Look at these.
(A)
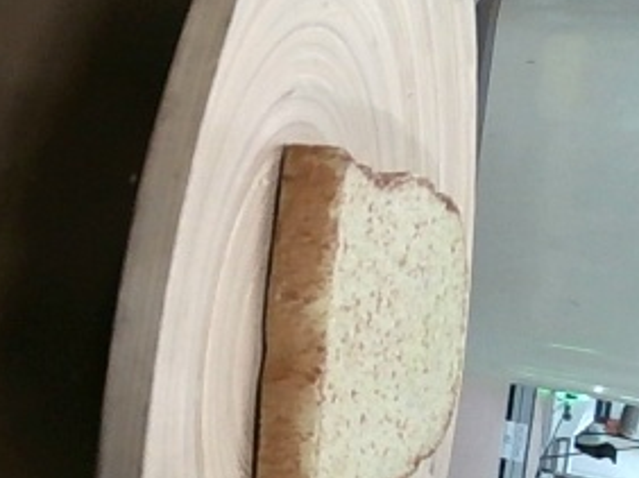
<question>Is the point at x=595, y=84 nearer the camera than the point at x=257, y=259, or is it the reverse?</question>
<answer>Going with the point at x=257, y=259.</answer>
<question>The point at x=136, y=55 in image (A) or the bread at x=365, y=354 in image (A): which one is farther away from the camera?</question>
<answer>The bread at x=365, y=354 in image (A) is further.</answer>
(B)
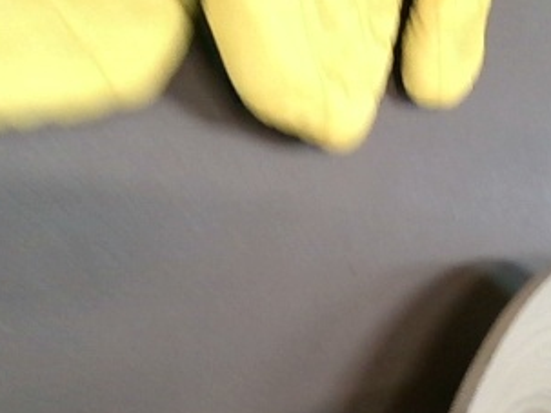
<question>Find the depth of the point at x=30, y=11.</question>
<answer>Depth: 162 millimetres.</answer>
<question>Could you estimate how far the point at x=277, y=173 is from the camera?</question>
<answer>Depth: 234 millimetres.</answer>
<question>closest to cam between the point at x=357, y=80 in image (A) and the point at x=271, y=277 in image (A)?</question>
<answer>It looks like the point at x=271, y=277 in image (A) is nearer.</answer>
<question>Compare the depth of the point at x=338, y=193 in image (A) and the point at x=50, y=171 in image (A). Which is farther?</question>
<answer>My answer is the point at x=338, y=193 in image (A).</answer>
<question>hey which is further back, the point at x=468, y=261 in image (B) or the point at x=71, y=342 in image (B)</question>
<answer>I think the point at x=468, y=261 in image (B).</answer>
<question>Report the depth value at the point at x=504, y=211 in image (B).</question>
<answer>347 millimetres from the camera.</answer>
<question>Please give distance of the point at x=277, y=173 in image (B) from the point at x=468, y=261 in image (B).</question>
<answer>It's about 130 millimetres.</answer>
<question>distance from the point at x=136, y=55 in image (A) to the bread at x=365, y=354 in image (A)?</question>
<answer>I get 104 millimetres.</answer>
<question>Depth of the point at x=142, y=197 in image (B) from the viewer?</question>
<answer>199 millimetres.</answer>
